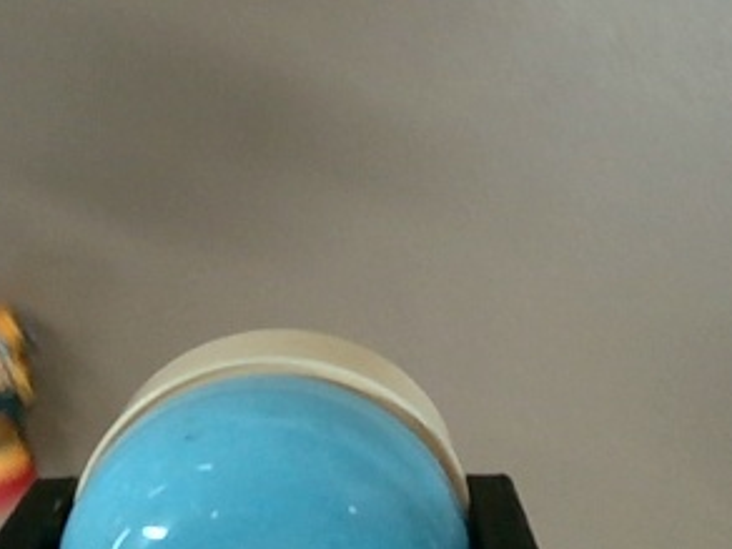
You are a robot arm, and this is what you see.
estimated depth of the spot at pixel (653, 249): 374 mm.
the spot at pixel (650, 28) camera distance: 345 mm.
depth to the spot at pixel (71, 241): 388 mm.
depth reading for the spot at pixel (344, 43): 354 mm.
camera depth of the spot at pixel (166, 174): 376 mm.
